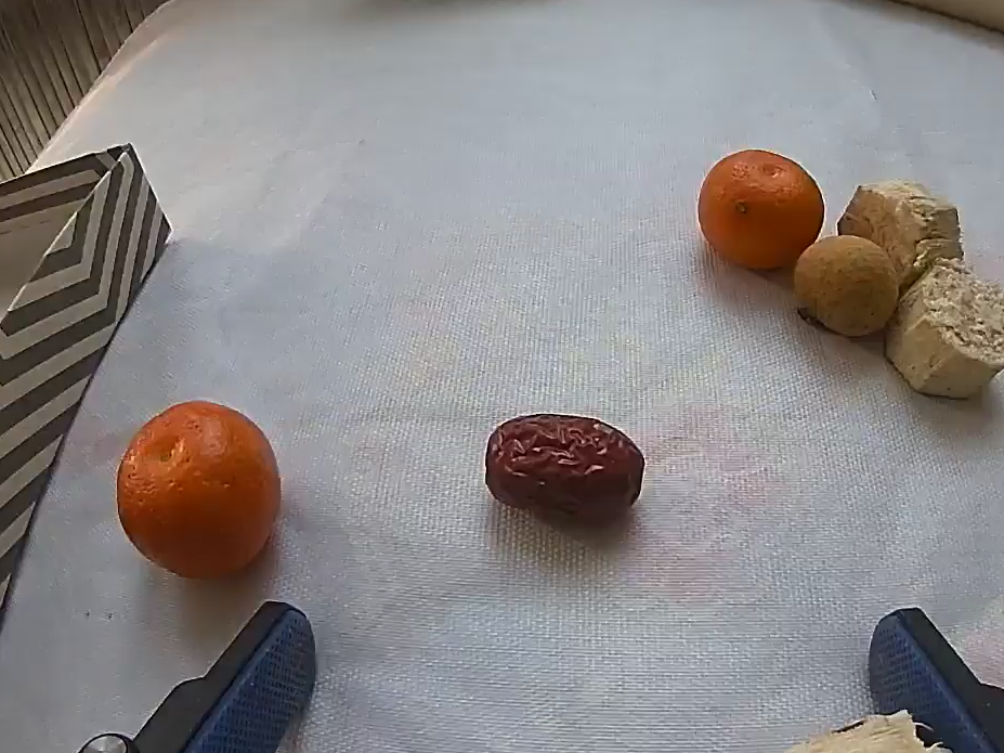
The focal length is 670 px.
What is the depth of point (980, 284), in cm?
13.8
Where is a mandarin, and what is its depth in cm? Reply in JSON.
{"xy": [199, 487], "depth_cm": 10.0}
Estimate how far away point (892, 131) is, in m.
0.214
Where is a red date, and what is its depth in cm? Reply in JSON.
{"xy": [565, 468], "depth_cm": 11.6}
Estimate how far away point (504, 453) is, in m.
0.118
